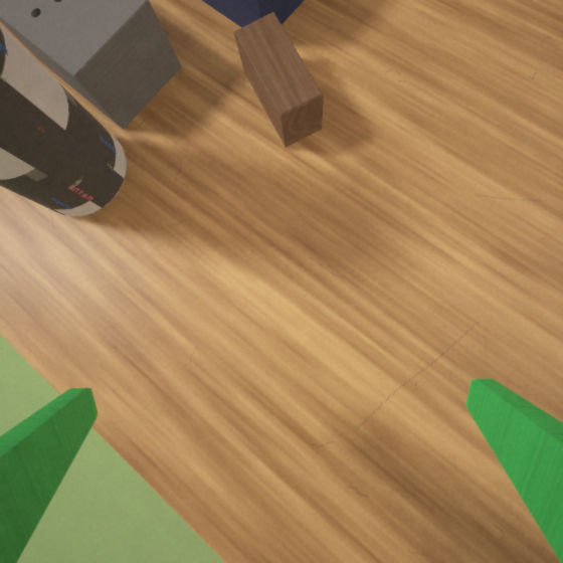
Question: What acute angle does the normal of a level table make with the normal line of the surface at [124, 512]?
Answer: 0°

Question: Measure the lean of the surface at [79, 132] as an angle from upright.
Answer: 0°

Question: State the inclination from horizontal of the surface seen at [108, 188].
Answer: 90°

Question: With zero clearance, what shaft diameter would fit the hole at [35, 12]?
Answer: 0.5 centimetres

